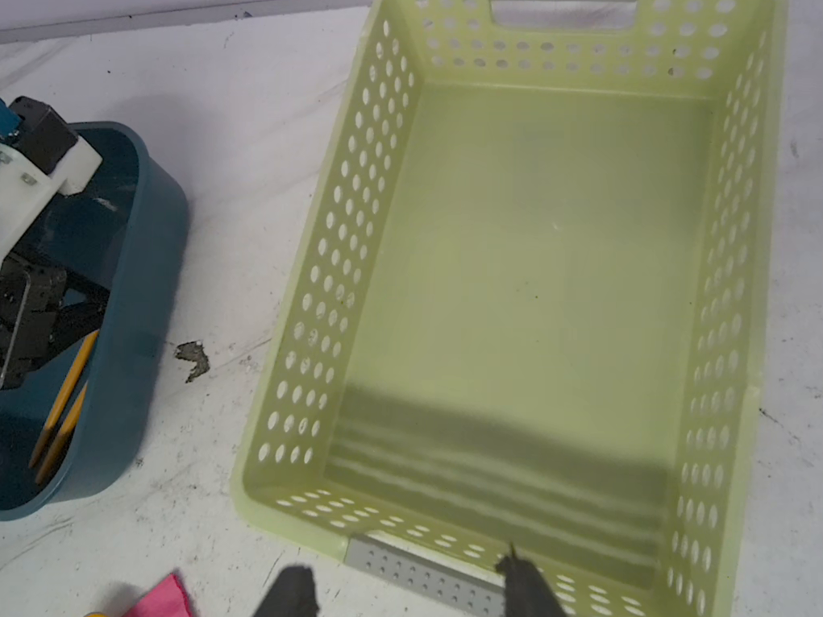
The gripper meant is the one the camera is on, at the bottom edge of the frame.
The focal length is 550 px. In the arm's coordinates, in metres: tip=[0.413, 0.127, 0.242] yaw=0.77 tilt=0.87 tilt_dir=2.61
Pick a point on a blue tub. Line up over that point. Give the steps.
Blue tub: pixel (138, 314)
Spot straight below the gripper: (516, 528)
Error right in the picture ≈ -0.230 m
Error up in the picture ≈ 0.122 m
Picture right, in the arm's axes = (cos(yaw), sin(yaw)) = (cos(0.77), sin(0.77)) = (0.718, 0.696)
Picture up, in the arm's axes = (-sin(yaw), cos(yaw)) = (-0.696, 0.718)
Move = error right × picture right + error up × picture up = -0.230 × (0.718, 0.696) + 0.122 × (-0.696, 0.718) = (-0.250, -0.072) m
Target = tip + move = (0.413, 0.127) + (-0.250, -0.072) = (0.163, 0.055) m
Length of the move = √((-0.250)² + (-0.072)²) = 0.260 m
Lined up already (within 0.02 m)? 0.260 ≥ 0.02, so no
